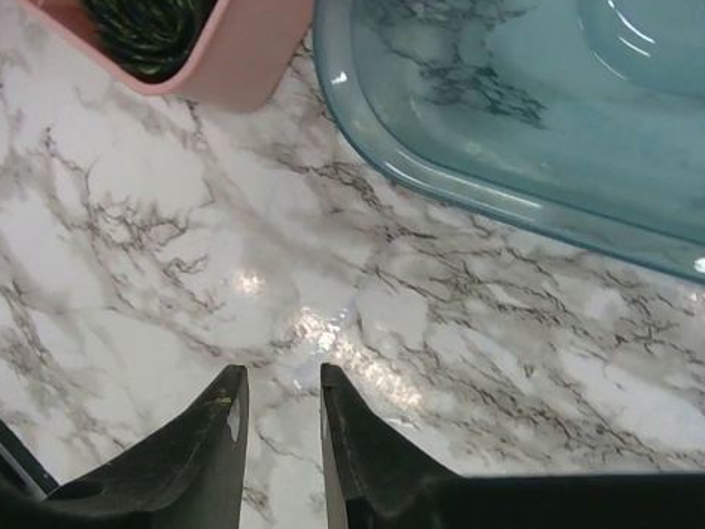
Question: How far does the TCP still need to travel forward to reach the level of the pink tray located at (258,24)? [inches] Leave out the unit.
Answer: 8.2

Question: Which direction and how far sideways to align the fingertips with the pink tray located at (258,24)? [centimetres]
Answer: 1.6 to the left

